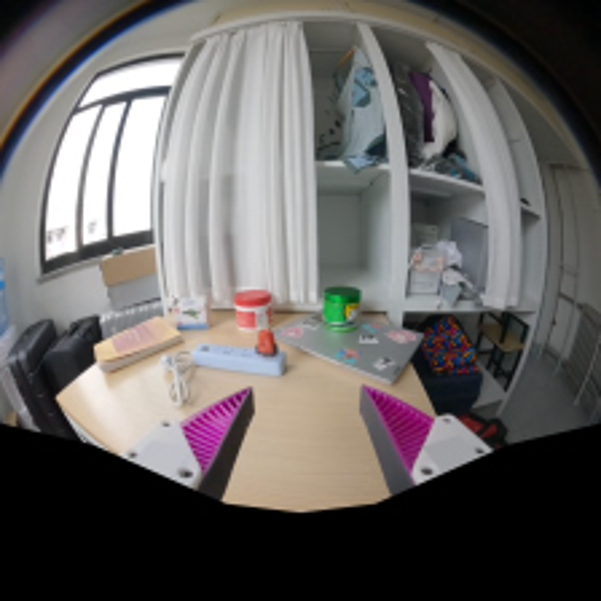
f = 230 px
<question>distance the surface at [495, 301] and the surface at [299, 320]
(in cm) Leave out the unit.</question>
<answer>60.5</answer>
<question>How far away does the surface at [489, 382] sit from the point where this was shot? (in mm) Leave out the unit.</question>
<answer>808</answer>
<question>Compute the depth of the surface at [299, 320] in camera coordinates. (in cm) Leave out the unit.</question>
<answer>60.4</answer>
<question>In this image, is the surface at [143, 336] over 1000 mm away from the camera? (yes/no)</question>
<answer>No.</answer>
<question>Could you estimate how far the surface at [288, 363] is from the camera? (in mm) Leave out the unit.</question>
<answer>444</answer>
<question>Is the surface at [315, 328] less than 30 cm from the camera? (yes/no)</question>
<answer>No.</answer>
